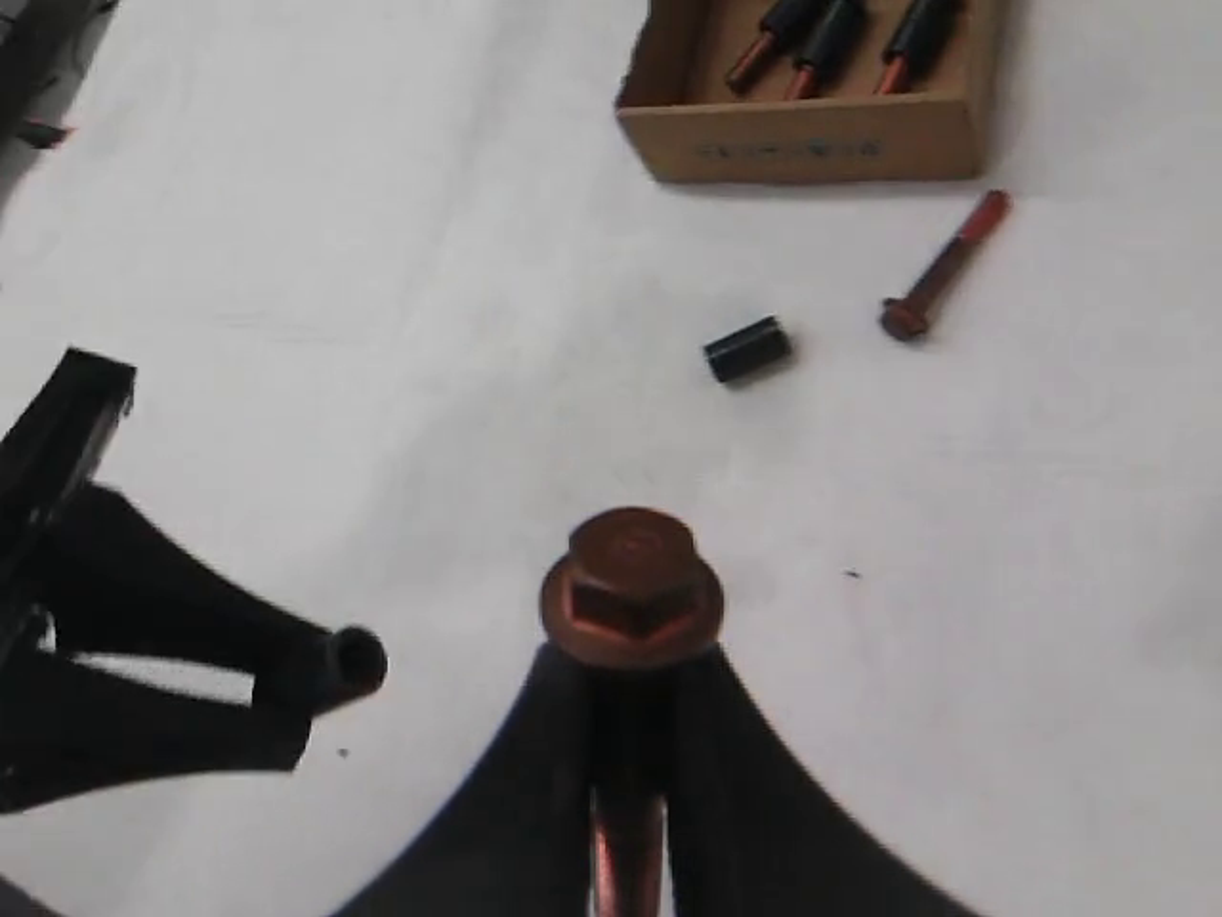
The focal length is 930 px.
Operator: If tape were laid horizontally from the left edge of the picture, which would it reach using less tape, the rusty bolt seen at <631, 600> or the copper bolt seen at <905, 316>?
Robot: the rusty bolt
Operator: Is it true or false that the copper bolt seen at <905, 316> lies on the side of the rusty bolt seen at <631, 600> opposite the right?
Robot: false
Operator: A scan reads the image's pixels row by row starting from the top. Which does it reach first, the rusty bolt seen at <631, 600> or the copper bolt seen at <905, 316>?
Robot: the copper bolt
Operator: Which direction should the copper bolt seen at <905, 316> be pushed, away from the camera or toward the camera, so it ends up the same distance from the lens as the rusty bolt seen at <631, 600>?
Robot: toward the camera
